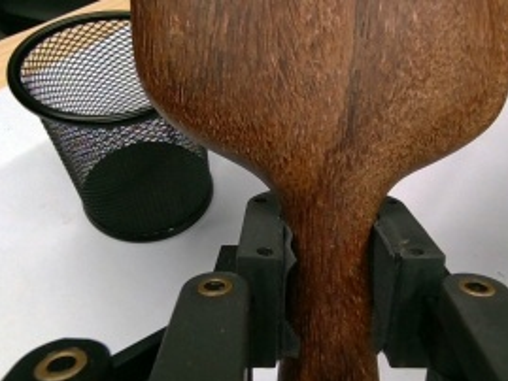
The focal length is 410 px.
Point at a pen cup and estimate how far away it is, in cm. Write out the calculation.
Pixel: (136, 166)
Opposite edges: (54, 24), (172, 234)
Size in the image = √((172 - 54)² + (234 - 24)²) = 241 px
True size ≈ 12.5 cm
Distance = focal length · true size / size in the image = 410 · 12.5 / 241 = 21.3 cm
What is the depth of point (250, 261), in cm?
8.0
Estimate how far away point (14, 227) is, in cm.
24.7
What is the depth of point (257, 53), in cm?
9.1
